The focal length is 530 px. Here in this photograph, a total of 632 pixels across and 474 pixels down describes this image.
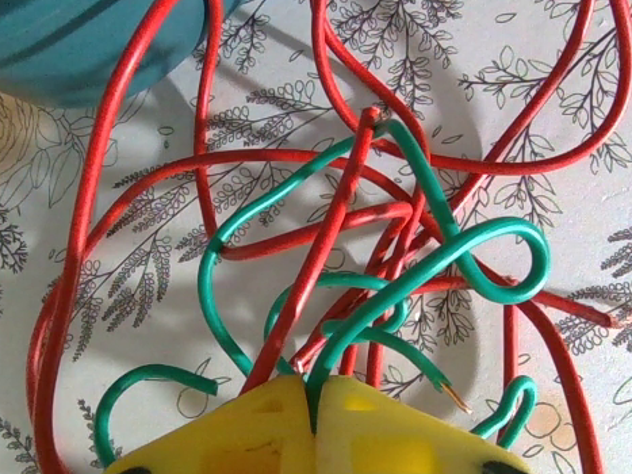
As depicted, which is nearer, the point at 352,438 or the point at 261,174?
the point at 352,438

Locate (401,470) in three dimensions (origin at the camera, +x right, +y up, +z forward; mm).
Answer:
(12, -33, 76)

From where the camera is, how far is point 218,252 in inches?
5.38

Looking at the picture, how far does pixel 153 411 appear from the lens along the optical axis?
0.454 ft

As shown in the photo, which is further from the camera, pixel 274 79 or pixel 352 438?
pixel 274 79

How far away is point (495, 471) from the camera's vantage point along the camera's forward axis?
6.3cm

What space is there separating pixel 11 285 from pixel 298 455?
0.115 metres

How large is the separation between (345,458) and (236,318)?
0.076m

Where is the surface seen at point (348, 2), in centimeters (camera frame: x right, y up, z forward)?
(0.9, 6.6, 14.6)

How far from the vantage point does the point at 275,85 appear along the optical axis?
145mm

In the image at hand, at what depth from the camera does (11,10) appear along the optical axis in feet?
0.263

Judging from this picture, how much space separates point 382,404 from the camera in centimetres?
8.1

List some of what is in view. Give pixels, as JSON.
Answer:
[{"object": "tangled cables", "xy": [383, 226]}]

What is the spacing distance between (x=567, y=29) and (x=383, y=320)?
93 mm

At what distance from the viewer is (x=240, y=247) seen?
0.138m

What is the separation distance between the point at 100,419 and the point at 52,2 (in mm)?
102

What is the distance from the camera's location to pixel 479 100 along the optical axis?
0.140 meters

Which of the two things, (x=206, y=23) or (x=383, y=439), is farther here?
(x=206, y=23)
